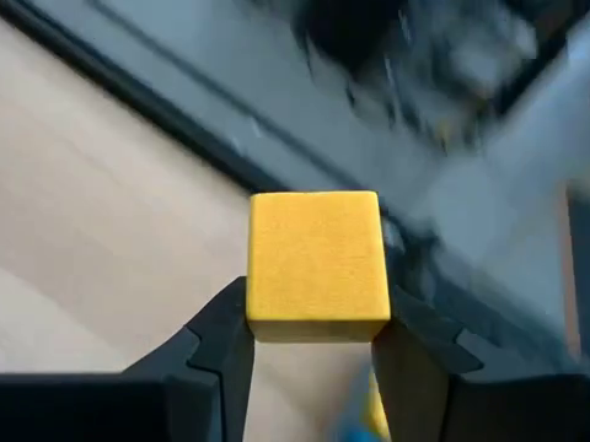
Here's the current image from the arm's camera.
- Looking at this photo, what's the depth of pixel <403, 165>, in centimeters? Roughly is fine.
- 204 centimeters
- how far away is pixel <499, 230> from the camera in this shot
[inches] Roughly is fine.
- 83 inches
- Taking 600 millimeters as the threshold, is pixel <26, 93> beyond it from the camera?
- No
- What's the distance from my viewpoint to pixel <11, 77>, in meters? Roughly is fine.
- 0.29 meters
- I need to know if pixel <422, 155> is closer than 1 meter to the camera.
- No
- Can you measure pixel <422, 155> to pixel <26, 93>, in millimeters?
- 2093 millimeters
